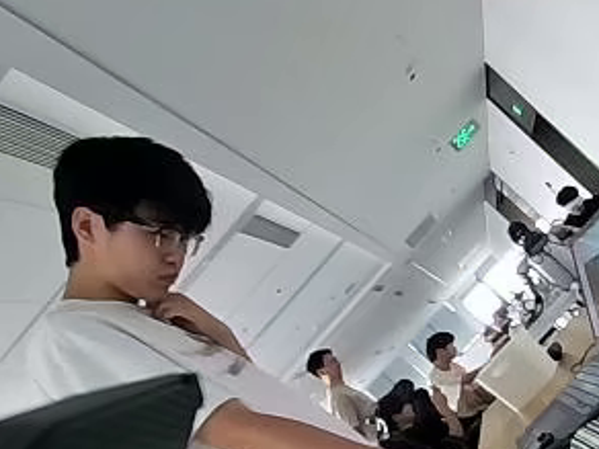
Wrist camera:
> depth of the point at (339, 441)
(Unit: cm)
approximately 82 centimeters
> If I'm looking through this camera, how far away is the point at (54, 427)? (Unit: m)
approximately 0.07 meters
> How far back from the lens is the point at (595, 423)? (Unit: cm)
approximately 68 centimeters
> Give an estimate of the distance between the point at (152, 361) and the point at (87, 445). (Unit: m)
approximately 0.89 meters
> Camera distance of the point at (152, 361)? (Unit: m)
approximately 0.92 meters
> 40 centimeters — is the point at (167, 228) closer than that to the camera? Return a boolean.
false
